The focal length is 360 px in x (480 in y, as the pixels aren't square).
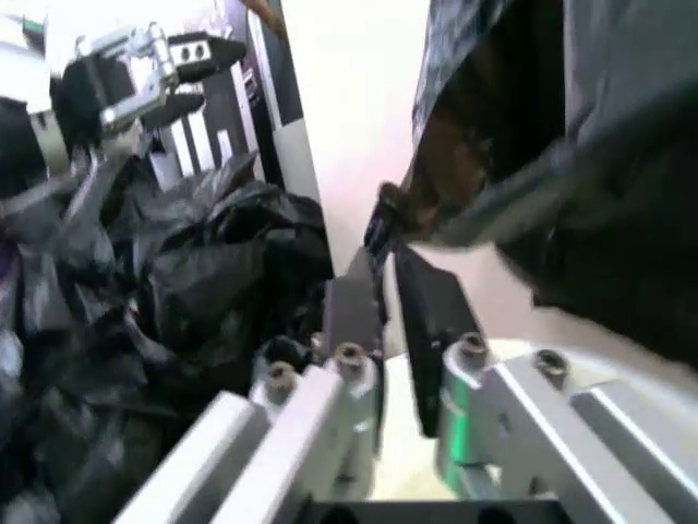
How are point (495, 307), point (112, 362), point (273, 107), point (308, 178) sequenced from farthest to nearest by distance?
point (273, 107)
point (308, 178)
point (112, 362)
point (495, 307)

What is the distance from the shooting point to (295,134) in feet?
3.538

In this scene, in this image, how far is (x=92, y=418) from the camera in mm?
564

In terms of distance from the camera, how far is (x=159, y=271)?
2.126 ft

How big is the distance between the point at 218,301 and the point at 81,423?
0.826 feet

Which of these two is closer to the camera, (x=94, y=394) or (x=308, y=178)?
(x=94, y=394)

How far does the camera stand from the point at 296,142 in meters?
1.078

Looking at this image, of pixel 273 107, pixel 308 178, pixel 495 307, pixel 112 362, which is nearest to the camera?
pixel 495 307

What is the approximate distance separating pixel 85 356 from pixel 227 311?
0.228m

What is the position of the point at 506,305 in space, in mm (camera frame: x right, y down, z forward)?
(221, 43, 479)

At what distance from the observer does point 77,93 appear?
223mm

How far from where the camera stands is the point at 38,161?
21.9 centimetres

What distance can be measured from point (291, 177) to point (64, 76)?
3.010 feet

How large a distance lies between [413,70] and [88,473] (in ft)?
2.206

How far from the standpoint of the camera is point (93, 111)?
0.228 meters

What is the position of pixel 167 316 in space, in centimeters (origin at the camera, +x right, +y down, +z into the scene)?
(-31.7, 7.2, 63.5)

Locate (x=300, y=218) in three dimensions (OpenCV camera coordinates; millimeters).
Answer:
(-92, -69, 751)

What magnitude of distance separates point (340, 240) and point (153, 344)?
37.8 centimetres

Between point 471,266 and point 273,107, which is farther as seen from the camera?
point 273,107

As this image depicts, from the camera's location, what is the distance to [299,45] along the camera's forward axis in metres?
0.686

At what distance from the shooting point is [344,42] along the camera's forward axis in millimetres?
596

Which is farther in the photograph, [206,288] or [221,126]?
[221,126]

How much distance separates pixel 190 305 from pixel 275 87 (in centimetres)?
93.0
